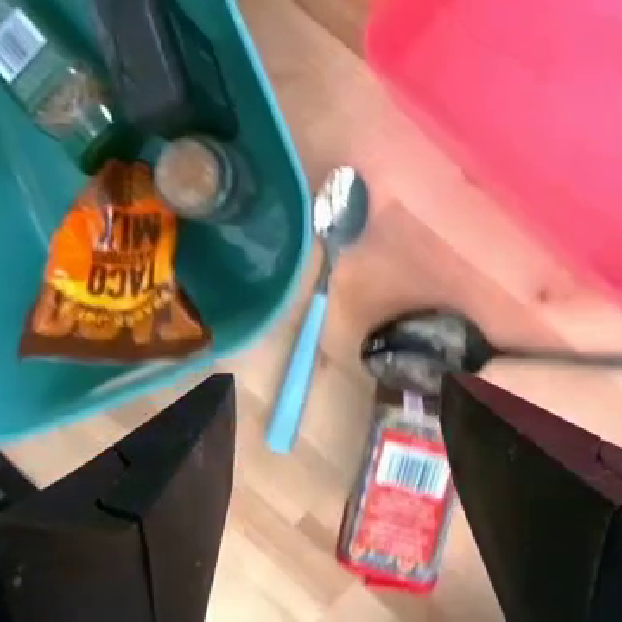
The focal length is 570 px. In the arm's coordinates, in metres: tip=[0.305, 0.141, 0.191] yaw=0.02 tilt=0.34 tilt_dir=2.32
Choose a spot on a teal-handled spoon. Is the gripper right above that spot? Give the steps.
Teal-handled spoon: at (317, 296)
Going straight down, the gripper lands at: (402, 304)
Error right in the picture ≈ -0.046 m
Error up in the picture ≈ 0.004 m
Picture right, in the arm's axes = (cos(yaw), sin(yaw)) = (cos(0.02), sin(0.02)) = (1.000, 0.020)
Picture up, in the arm's axes = (-sin(yaw), cos(yaw)) = (-0.020, 1.000)
Move = error right · picture right + error up · picture up = -0.046 · (1.000, 0.020) + 0.004 · (-0.020, 1.000) = (-0.046, 0.003) m
New position = tip + move = (0.305, 0.141) + (-0.046, 0.003) = (0.259, 0.144) m
Distance to move = √((-0.046)² + 0.003²) = 0.046 m
Lined up (within 0.02 m)? 0.046 ≥ 0.02, so no
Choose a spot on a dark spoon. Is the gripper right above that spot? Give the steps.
Dark spoon: at (439, 346)
Going straight down, the gripper lands at: (402, 304)
Error right in the picture ≈ 0.020 m
Error up in the picture ≈ -0.020 m
Picture right, in the arm's axes = (cos(yaw), sin(yaw)) = (cos(0.02), sin(0.02)) = (1.000, 0.020)
Picture up, in the arm's axes = (-sin(yaw), cos(yaw)) = (-0.020, 1.000)
Move = error right · picture right + error up · picture up = 0.020 · (1.000, 0.020) + (-0.020) · (-0.020, 1.000) = (0.020, -0.020) m
New position = tip + move = (0.305, 0.141) + (0.020, -0.020) = (0.325, 0.121) m
Distance to move = √(0.020² + (-0.020)²) = 0.028 m
Lined up (within 0.02 m)? 0.028 ≥ 0.02, so no
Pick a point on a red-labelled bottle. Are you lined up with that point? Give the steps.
Red-labelled bottle: at (389, 493)
Going straight down, the gripper lands at: (402, 304)
Error right in the picture ≈ -0.002 m
Error up in the picture ≈ -0.082 m
Picture right, in the arm's axes = (cos(yaw), sin(yaw)) = (cos(0.02), sin(0.02)) = (1.000, 0.020)
Picture up, in the arm's axes = (-sin(yaw), cos(yaw)) = (-0.020, 1.000)
Move = error right · picture right + error up · picture up = -0.002 · (1.000, 0.020) + (-0.082) · (-0.020, 1.000) = (0.000, -0.082) m
New position = tip + move = (0.305, 0.141) + (0.000, -0.082) = (0.305, 0.059) m
Distance to move = √(0.000² + (-0.082)²) = 0.082 m
Lined up (within 0.02 m)? 0.082 ≥ 0.02, so no
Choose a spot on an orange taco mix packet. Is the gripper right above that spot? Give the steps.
Orange taco mix packet: at (107, 260)
Going straight down, the gripper lands at: (402, 304)
Error right in the picture ≈ -0.126 m
Error up in the picture ≈ 0.026 m
Picture right, in the arm's axes = (cos(yaw), sin(yaw)) = (cos(0.02), sin(0.02)) = (1.000, 0.020)
Picture up, in the arm's axes = (-sin(yaw), cos(yaw)) = (-0.020, 1.000)
Move = error right · picture right + error up · picture up = -0.126 · (1.000, 0.020) + 0.026 · (-0.020, 1.000) = (-0.127, 0.023) m
New position = tip + move = (0.305, 0.141) + (-0.127, 0.023) = (0.178, 0.164) m
Distance to move = √((-0.127)² + 0.023²) = 0.129 m
Lined up (within 0.02 m)? 0.129 ≥ 0.02, so no
